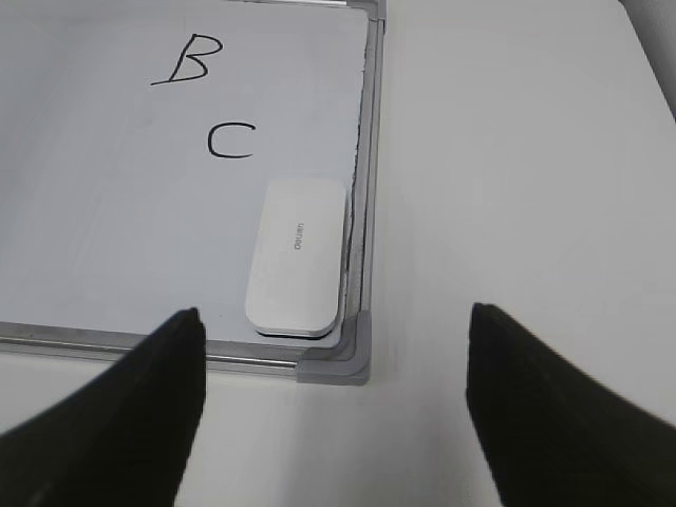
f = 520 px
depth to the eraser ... 36.1 cm.
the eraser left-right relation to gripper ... Left.
